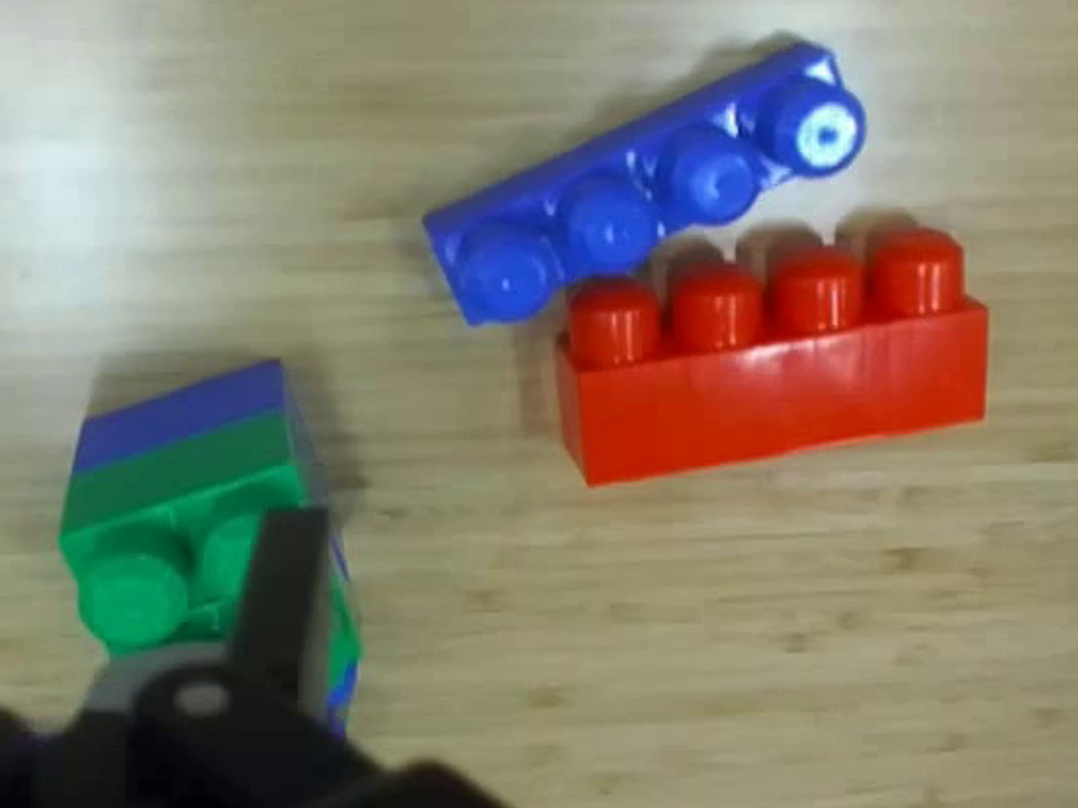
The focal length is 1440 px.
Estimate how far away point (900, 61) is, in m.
0.432
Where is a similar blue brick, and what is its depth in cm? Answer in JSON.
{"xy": [570, 224], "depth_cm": 39.6}
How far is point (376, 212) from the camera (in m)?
0.423
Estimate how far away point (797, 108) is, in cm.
39.7
